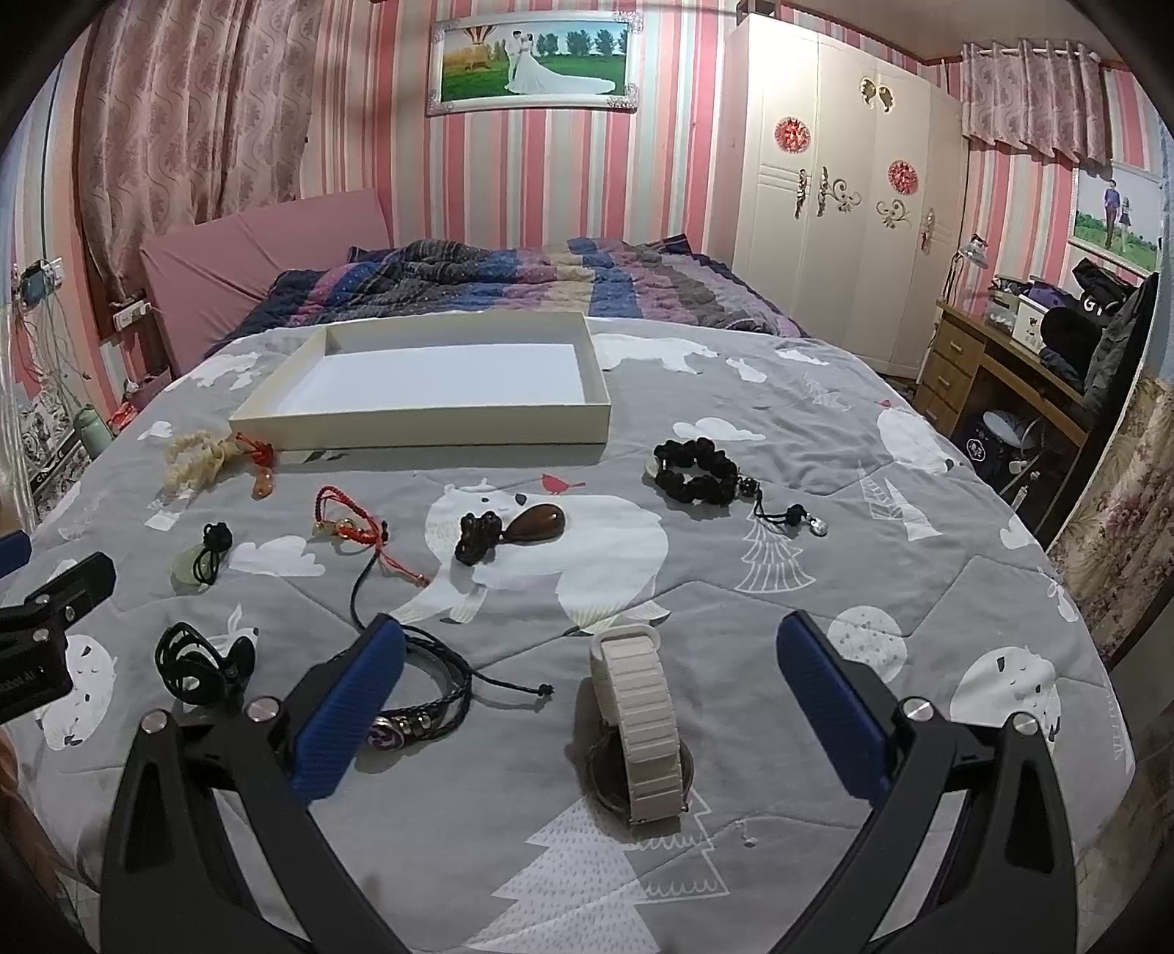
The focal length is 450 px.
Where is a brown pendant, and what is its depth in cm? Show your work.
Position in the image: (540, 525)
Endpoints: (508, 527), (565, 520)
Span in pixels = √((565 − 508)² + (527 − 520)²) = 57 px
True span ≈ 3.5 cm
Distance from the camera = focal length × true span ÷ span in pixels = 450 × 3.5 ÷ 57 = 27.6 cm
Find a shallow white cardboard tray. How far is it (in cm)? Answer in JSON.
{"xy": [458, 379], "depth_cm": 43.5}
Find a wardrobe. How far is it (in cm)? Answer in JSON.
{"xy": [841, 153], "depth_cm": 173.5}
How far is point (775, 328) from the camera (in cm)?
123.7
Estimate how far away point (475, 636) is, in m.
0.210
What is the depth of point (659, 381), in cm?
44.9
